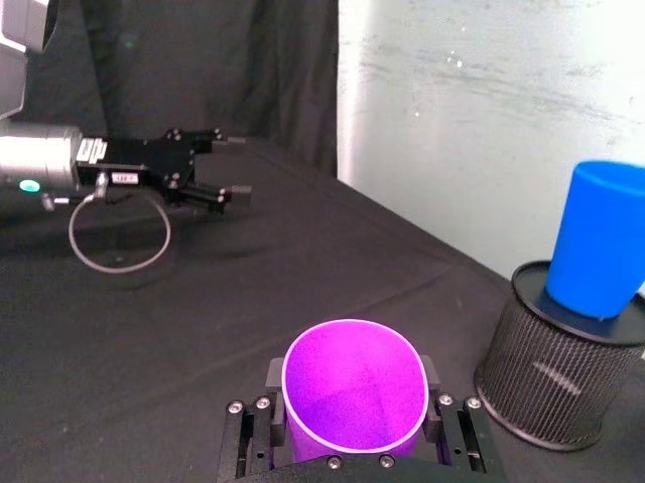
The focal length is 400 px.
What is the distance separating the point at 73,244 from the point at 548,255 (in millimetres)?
715

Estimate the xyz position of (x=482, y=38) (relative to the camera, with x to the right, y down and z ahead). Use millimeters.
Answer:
(287, -366, 706)

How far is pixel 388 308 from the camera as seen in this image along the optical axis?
383 mm

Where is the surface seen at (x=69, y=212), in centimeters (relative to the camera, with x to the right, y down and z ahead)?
(-32.4, -3.8, 50.5)

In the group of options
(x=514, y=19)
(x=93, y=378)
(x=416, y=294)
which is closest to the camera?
(x=93, y=378)

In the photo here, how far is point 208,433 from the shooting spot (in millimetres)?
257

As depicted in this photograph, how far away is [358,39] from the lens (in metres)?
0.963

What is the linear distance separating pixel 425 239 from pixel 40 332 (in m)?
0.414

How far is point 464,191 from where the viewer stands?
2.686 ft

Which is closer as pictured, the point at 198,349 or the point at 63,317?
the point at 198,349

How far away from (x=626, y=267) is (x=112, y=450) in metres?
0.317

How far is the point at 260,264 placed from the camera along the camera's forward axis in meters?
0.437

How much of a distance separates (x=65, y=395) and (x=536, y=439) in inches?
12.71

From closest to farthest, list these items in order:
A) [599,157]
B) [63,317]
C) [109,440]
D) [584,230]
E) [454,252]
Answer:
1. [584,230]
2. [109,440]
3. [63,317]
4. [454,252]
5. [599,157]

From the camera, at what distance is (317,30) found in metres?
0.890

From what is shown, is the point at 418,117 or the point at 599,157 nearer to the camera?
the point at 599,157

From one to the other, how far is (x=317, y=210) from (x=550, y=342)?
1.240ft

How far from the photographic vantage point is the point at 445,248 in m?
0.489

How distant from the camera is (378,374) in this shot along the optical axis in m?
0.166

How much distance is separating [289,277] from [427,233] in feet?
0.677

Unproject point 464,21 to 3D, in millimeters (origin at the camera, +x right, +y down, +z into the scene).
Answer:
(263, -409, 727)

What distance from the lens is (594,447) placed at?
0.873 feet

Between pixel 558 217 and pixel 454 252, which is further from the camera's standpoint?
pixel 558 217
